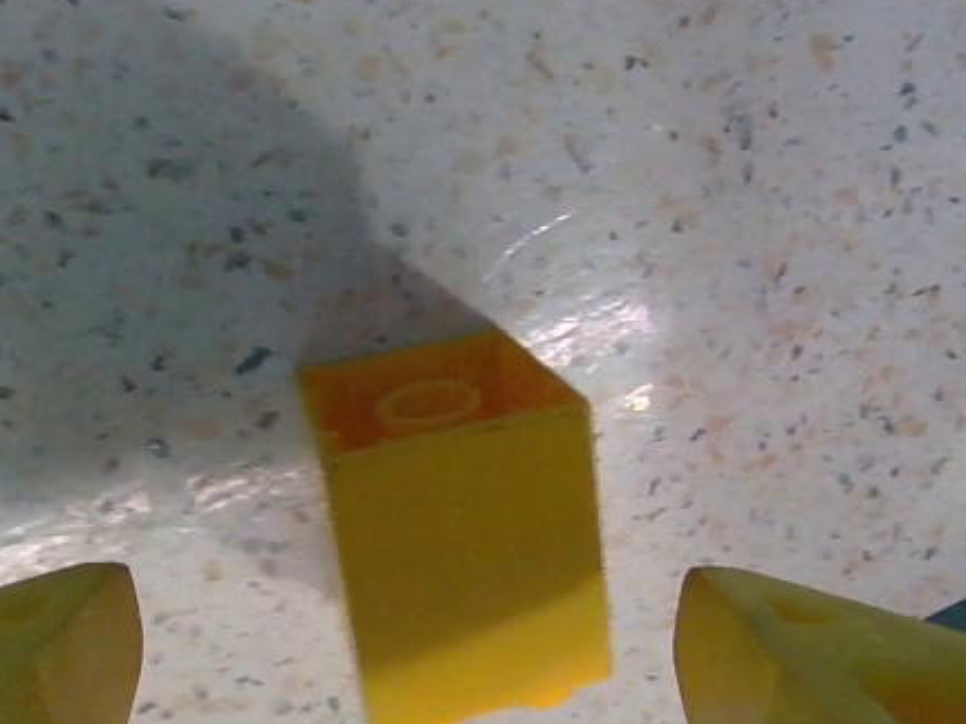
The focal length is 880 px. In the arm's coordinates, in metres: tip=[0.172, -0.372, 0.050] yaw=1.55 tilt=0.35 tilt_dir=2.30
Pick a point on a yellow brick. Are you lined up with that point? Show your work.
Yellow brick: pixel (460, 541)
Where the gripper would land: (392, 587)
Offset right in the picture: about 0.008 m
Offset up in the picture: about 0.005 m
Picture right, in the arm's axes = (cos(yaw), sin(yaw)) = (cos(1.55), sin(1.55)) = (0.021, 1.000)
Picture up, in the arm's axes = (-sin(yaw), cos(yaw)) = (-1.000, 0.021)
Move = offset right * picture right + offset up * picture up = 0.008 * (0.021, 1.000) + 0.005 * (-1.000, 0.021) = (-0.005, 0.008) m
Target = tip + move = (0.172, -0.372) + (-0.005, 0.008) = (0.167, -0.364) m
Distance to move = sqrt((-0.005)^2 + 0.008^2) = 0.009 m
Lined up (within 0.02 m)? 0.009 < 0.02, so yes
